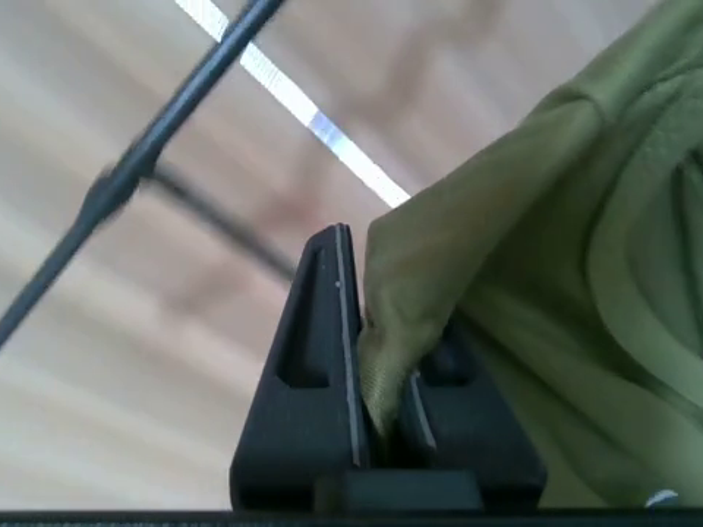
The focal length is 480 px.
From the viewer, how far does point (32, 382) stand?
0.822 meters

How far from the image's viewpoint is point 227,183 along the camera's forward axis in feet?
2.508

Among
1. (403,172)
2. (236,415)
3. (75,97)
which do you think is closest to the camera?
(75,97)

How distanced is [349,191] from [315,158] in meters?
0.081

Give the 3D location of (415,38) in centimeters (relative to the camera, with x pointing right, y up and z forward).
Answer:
(9.2, 33.1, 71.3)

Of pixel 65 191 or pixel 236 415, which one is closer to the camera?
pixel 65 191

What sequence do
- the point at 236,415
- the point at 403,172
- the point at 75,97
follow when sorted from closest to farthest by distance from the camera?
1. the point at 75,97
2. the point at 403,172
3. the point at 236,415

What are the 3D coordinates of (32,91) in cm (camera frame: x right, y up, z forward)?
(-44.7, 24.1, 64.3)

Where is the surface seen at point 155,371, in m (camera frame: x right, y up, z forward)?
(-0.403, -0.221, 0.963)

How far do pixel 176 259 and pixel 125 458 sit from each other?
0.535m

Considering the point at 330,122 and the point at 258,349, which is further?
the point at 258,349

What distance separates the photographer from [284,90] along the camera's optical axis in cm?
71.6

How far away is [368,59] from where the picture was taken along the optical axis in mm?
713

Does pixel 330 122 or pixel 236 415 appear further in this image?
pixel 236 415

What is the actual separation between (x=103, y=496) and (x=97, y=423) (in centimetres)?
25.4

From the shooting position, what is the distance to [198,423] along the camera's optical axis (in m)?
1.053

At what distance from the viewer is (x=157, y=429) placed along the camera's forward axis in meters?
1.035

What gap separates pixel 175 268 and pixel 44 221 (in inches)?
8.74

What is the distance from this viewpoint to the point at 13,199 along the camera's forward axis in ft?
2.406

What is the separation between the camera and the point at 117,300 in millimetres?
855

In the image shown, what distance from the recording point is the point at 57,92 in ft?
2.138

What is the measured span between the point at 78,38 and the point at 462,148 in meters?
0.595

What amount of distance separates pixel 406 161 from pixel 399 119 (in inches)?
2.90
